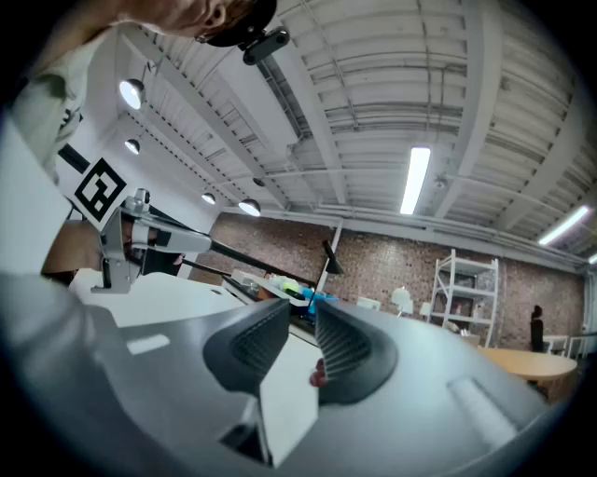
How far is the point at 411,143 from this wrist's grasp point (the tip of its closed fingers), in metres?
2.314

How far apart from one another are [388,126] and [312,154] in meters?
1.306

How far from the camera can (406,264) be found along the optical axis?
2274 millimetres

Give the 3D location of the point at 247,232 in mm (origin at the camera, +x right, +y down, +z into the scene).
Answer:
(-1779, -7, 4601)

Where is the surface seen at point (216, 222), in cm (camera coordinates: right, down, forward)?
(-384.3, -48.3, 594.2)

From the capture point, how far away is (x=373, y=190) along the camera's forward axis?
8.225ft

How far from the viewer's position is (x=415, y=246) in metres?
2.313

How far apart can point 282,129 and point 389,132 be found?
1.446 metres

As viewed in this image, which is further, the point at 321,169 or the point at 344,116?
the point at 321,169

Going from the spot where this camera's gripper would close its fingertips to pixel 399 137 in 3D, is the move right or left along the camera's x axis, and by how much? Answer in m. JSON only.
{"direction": "right", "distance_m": 1.314}

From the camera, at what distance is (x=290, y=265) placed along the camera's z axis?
335.9 cm

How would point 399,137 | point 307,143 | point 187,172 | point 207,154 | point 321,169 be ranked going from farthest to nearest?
1. point 187,172
2. point 207,154
3. point 321,169
4. point 307,143
5. point 399,137

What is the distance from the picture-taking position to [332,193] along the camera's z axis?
3.058 m

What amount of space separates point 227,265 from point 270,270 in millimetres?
3455

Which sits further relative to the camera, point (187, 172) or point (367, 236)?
point (187, 172)

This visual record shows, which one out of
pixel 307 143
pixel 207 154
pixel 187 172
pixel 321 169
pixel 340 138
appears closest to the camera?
pixel 340 138

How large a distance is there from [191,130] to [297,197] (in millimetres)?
3319

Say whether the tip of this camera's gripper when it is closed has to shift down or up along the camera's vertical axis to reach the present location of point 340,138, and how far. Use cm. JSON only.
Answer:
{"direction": "up", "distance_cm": 146.2}

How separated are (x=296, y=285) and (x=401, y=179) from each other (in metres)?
2.368

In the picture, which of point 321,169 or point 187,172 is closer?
point 321,169

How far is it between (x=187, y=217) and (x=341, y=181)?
5.624m

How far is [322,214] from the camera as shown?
3479mm

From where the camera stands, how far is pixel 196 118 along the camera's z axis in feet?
6.960

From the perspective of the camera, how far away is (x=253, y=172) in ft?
9.861

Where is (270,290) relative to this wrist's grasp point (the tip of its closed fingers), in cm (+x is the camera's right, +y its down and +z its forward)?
(-16.8, 29.2, 69.2)

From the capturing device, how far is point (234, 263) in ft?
13.724

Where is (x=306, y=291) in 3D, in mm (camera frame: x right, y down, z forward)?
(46, 432, 990)
